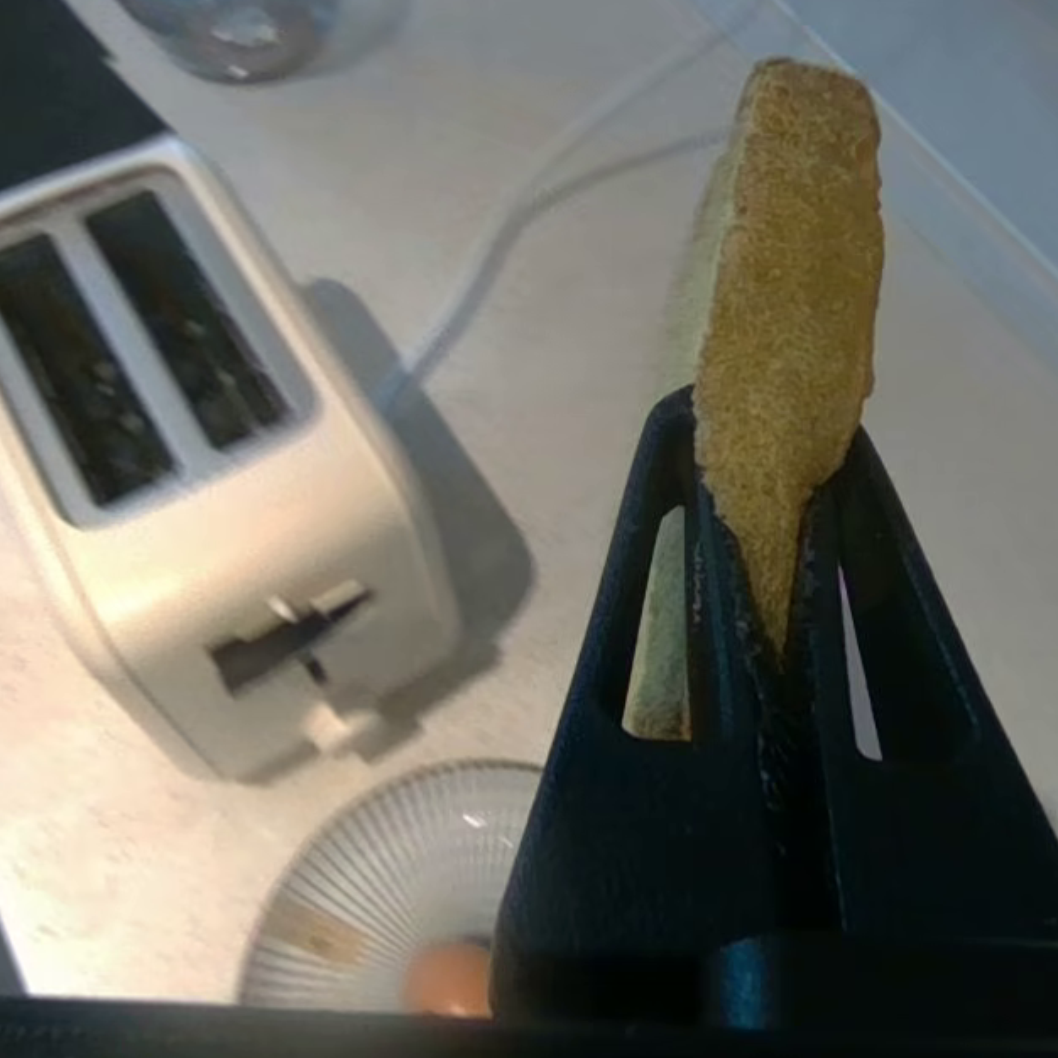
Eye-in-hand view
Q: Is it left or right that the bread needs to move in order to be horizontally centred in the image?
A: Left.
Q: Which way along the image's horizontal axis does the bread need to go to meet the smooth white toaster? Reply with left or right.
A: Left.
Q: With an aperture of 4 inches, is the gripper wide enough for the smooth white toaster?
A: No.
Q: Is the smooth white toaster at a smaller or larger distance from the camera than the bread? Say closer or farther.
A: Farther.
Q: From the bread, which vertical direction in the image leads to the smooth white toaster? Say up or down.
A: Down.
